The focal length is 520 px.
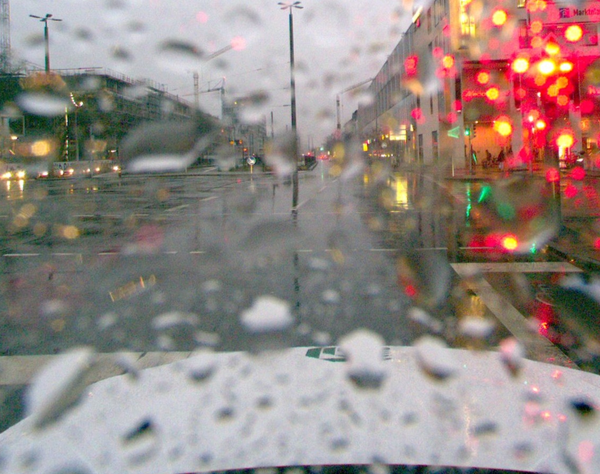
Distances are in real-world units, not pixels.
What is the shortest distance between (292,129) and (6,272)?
3930 cm

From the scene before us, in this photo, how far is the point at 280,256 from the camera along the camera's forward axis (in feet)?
25.0

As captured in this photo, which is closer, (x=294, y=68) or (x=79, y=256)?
(x=79, y=256)

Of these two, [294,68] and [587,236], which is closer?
[587,236]

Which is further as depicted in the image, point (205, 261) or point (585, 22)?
point (585, 22)

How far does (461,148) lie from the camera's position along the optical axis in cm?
4332

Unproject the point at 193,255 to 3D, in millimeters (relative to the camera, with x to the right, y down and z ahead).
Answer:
(-1525, 225, 7884)

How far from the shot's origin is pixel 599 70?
144 feet

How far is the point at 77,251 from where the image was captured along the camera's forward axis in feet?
28.1

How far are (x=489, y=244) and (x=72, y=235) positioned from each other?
7.50 m

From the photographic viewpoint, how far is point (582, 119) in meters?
41.7

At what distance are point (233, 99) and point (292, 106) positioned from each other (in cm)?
782

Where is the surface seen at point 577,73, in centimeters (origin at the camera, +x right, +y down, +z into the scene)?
(2385, -1368, 4087)

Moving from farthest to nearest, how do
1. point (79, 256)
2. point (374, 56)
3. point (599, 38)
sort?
point (374, 56) → point (599, 38) → point (79, 256)

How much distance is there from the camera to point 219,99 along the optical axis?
126ft

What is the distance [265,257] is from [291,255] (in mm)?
379

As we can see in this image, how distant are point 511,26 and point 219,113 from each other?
31.1m

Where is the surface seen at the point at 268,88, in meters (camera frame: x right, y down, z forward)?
(-2.28, -11.24, 38.55)

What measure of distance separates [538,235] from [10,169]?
73437 millimetres

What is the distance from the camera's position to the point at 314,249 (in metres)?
8.24

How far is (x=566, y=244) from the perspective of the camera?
7.86 metres

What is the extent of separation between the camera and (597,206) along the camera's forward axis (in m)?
11.9

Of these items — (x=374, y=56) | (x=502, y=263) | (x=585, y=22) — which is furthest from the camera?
(x=374, y=56)
